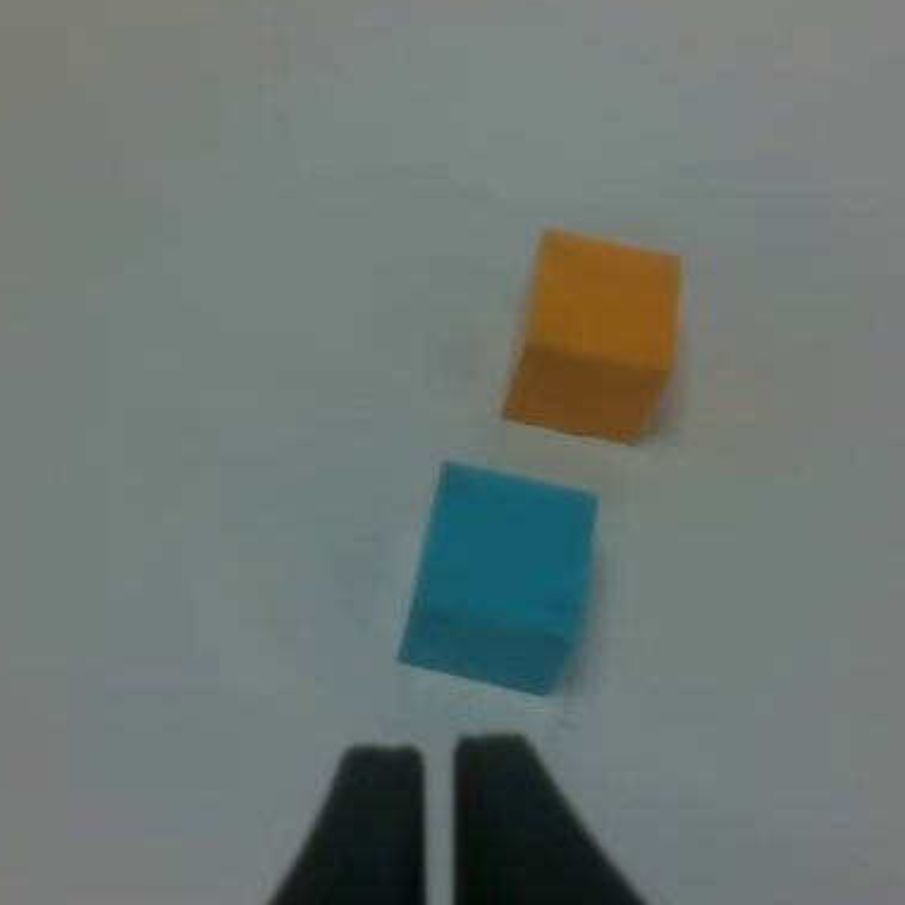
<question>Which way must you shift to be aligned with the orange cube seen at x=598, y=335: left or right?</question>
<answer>right</answer>
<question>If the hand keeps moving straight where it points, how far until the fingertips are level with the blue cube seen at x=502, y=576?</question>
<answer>about 21.0 centimetres</answer>
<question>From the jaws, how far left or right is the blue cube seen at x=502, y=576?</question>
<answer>right by 2.9 centimetres</answer>
